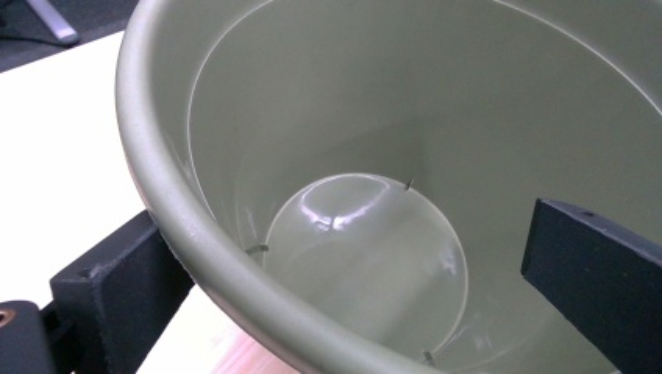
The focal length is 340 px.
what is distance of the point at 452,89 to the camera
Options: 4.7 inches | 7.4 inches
7.4 inches
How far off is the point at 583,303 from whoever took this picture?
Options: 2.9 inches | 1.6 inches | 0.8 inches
2.9 inches
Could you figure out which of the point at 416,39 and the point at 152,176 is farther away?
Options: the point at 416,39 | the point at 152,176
the point at 416,39
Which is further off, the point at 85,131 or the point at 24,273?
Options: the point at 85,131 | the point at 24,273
the point at 85,131
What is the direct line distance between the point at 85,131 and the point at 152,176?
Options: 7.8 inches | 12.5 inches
12.5 inches
